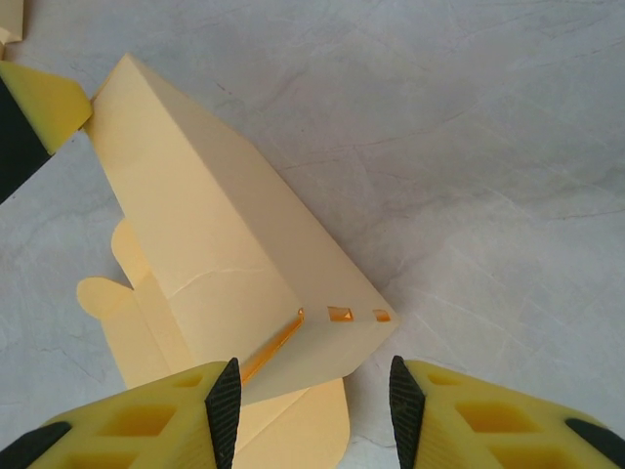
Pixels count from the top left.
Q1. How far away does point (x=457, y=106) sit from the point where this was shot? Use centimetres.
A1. 20.2 cm

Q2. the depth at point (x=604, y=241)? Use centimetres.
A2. 16.8 cm

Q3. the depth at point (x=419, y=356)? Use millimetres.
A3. 197 mm

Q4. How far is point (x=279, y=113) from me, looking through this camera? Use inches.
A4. 9.9 in

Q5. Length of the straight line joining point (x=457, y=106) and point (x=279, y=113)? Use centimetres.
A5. 11.0 cm

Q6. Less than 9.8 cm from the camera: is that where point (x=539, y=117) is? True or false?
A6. false

